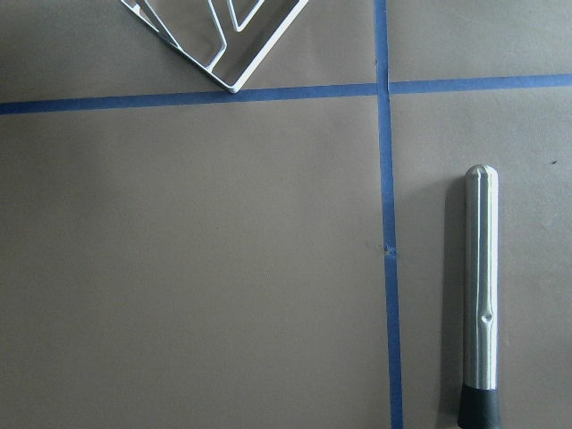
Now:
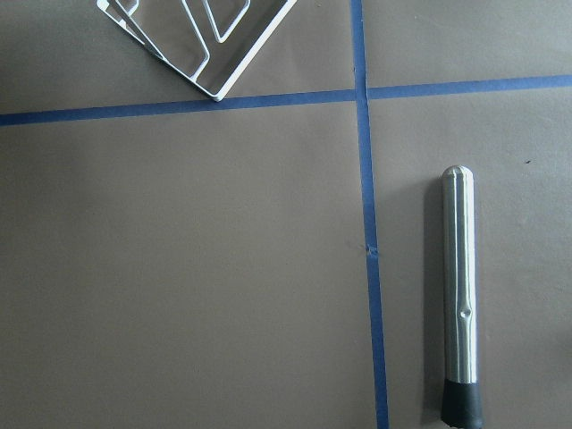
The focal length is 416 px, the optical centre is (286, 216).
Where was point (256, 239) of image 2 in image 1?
[270, 236]
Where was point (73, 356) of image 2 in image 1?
[81, 353]
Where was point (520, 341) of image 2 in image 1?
[540, 347]
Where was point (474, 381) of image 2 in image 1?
[493, 387]
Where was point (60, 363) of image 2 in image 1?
[67, 360]
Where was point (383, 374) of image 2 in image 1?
[399, 377]
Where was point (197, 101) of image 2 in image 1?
[212, 92]
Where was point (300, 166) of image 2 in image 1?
[318, 162]
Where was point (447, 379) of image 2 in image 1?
[465, 384]
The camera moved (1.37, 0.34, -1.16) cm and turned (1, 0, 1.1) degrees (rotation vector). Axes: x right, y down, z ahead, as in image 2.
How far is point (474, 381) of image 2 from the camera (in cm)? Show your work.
Same point in image 1: (493, 387)
Lens distortion: small
Corrected for the turn = (493, 387) rotated by (-1, 0, -1.1) degrees = (498, 391)
Shift in x = 498 - 474 = 24 px
Pixels from centre = 498 - 286 = 212 px
Depth = (focal length × move right - pixels from centre × move ahead) / shift = (416 × 1.37 - 212 × (-1.16)) / 24 = (569.92 - (-245.92)) / 24 = 815.84 / 24 = 34.0 cm
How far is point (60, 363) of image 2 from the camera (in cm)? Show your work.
Same point in image 1: (67, 360)
Lens distortion: small
Corrected for the turn = (67, 360) rotated by (-1, 0, -1.1) degrees = (69, 372)
Shift in x = 69 - 60 = 9 px, too small to triangulate
Estimated depth ≈ 35.8 cm
